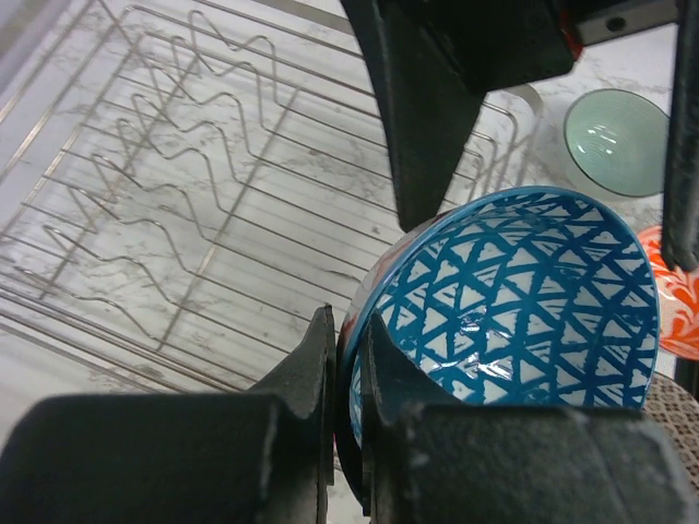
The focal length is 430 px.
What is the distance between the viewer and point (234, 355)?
0.37 meters

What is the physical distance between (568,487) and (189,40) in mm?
538

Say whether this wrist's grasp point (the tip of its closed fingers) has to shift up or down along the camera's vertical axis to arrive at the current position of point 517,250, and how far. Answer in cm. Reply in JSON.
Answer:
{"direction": "up", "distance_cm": 2.4}

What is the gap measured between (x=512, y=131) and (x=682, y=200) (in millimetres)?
391

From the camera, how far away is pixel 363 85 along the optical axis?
455 millimetres

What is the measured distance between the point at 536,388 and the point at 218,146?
1.206ft

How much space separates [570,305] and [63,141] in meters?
0.47

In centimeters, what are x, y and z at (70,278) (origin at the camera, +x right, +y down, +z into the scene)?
(-25.4, 1.3, 37.7)

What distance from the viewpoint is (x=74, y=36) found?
1.485 ft

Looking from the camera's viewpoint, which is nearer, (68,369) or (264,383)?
(264,383)

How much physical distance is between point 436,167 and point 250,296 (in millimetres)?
251

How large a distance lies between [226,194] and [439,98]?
0.29m

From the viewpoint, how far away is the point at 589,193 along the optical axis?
404 millimetres

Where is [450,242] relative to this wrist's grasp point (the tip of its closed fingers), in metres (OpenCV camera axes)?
(0.036, -0.026, 0.005)

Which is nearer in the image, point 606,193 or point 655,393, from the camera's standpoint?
point 655,393

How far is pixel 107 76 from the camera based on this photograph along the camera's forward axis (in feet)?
1.44

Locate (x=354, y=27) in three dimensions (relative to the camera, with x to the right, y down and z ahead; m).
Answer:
(-0.001, -0.089, 0.161)

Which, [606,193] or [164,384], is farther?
[606,193]

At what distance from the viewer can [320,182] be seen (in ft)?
1.34

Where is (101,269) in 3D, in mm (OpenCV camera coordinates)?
(-229, 5, 381)

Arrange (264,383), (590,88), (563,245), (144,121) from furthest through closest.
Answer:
1. (590,88)
2. (144,121)
3. (563,245)
4. (264,383)

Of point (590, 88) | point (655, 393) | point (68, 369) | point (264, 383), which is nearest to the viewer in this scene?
point (264, 383)

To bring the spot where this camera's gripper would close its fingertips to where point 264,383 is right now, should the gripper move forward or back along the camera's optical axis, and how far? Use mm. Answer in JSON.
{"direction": "back", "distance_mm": 66}

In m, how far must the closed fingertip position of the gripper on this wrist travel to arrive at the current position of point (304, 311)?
0.24

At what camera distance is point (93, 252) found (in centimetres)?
38.4

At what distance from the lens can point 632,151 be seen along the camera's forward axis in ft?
1.37

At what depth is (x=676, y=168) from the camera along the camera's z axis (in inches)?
3.61
